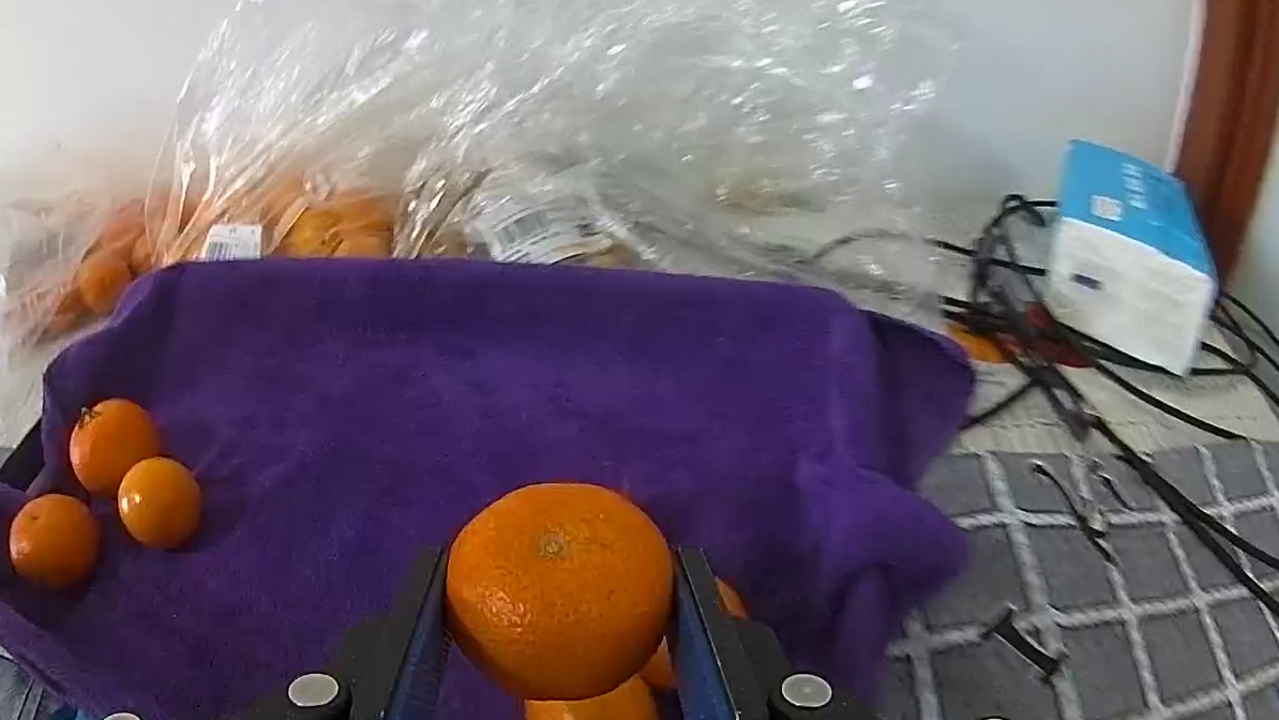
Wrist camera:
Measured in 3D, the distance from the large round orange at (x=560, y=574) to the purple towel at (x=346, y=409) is 17.8 centimeters.
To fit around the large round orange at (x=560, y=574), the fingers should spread 3.7 centimeters.
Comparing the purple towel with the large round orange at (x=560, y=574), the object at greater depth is the purple towel.
